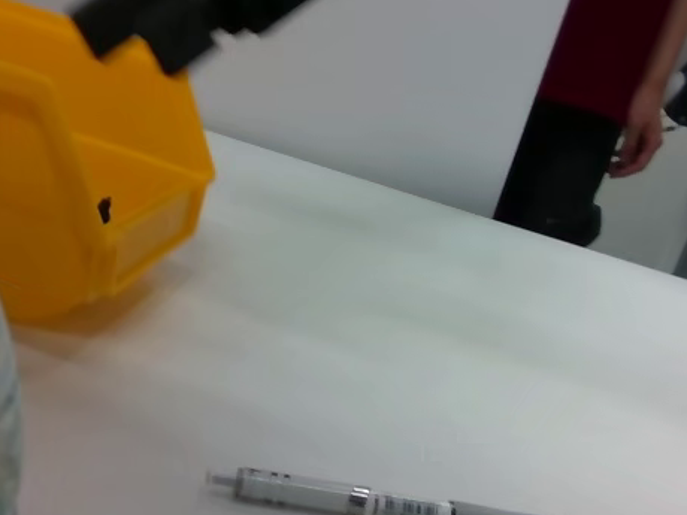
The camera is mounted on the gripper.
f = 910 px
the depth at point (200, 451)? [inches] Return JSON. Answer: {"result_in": 14.3}
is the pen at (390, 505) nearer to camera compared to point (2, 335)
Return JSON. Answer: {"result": false}
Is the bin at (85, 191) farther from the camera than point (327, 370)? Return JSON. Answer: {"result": false}
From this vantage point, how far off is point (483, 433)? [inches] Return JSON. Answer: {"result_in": 17.3}
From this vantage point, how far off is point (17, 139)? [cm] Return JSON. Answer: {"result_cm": 37.2}
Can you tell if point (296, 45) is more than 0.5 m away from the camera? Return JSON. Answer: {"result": true}
